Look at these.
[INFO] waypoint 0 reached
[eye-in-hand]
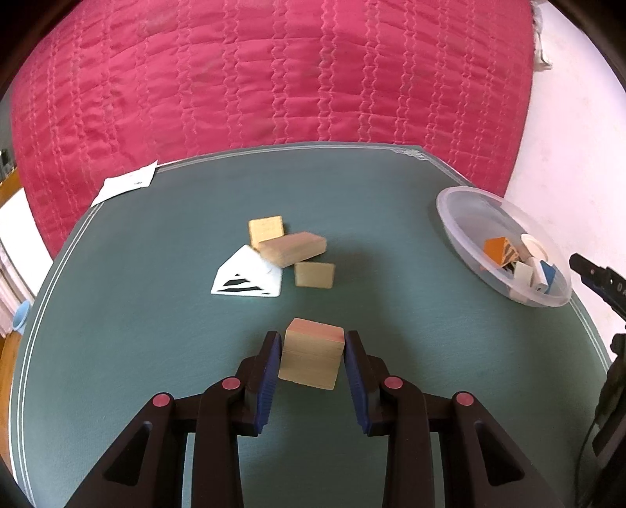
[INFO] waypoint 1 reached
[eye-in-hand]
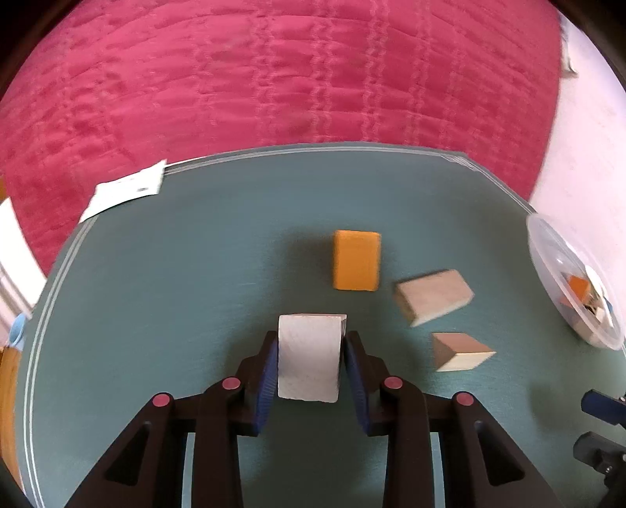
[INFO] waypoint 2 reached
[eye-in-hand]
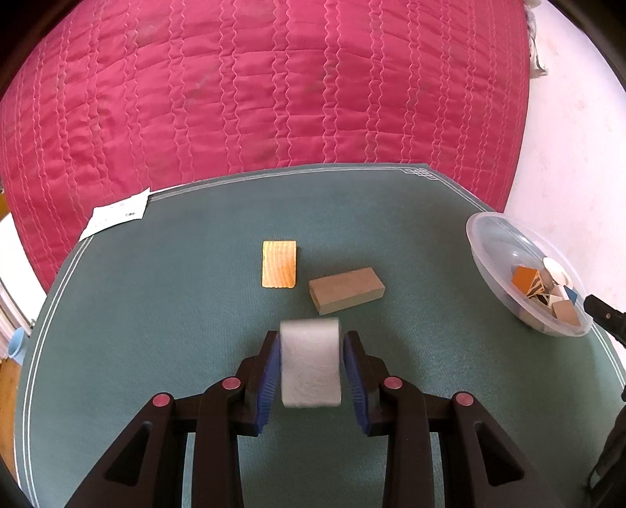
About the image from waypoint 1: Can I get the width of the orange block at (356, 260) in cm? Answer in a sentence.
I'd estimate 3.4 centimetres.
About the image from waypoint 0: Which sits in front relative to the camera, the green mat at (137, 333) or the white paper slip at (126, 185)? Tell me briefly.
Looks like the green mat.
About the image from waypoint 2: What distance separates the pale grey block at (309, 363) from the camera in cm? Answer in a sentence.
I'd say 10.6 centimetres.
